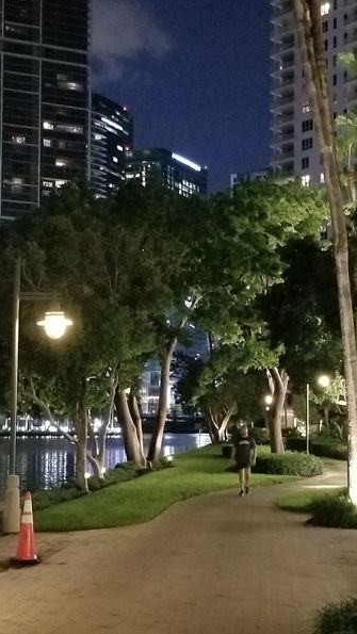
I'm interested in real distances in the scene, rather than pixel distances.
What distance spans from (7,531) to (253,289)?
21.6m

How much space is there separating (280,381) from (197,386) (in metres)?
3.61

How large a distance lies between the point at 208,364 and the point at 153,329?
5242 mm

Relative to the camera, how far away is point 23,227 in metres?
37.6

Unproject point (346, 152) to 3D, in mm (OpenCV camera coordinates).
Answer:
(6541, -6370, 43928)

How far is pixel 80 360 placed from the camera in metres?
29.2

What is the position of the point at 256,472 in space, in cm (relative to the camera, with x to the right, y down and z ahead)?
(274, 548, 3961)

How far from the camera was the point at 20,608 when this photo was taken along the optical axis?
472 inches

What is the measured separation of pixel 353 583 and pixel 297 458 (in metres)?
26.6

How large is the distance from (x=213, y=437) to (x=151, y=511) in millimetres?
48224

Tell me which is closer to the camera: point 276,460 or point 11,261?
point 11,261

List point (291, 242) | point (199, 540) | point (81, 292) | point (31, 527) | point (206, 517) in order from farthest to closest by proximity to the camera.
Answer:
point (291, 242), point (81, 292), point (206, 517), point (199, 540), point (31, 527)

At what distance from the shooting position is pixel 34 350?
3027 centimetres

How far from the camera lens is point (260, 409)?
220 feet

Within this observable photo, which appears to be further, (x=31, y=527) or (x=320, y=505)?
(x=320, y=505)

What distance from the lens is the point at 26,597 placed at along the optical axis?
505 inches

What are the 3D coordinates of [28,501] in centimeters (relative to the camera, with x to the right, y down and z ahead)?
(-221, 272, 1654)

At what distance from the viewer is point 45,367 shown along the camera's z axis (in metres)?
30.3

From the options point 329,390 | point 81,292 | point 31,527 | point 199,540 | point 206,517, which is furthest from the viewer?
point 329,390

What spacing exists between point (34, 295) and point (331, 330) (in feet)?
34.3

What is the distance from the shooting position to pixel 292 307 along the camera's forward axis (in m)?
33.8

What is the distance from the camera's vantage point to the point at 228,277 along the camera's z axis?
40.0m

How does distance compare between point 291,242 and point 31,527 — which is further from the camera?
point 291,242
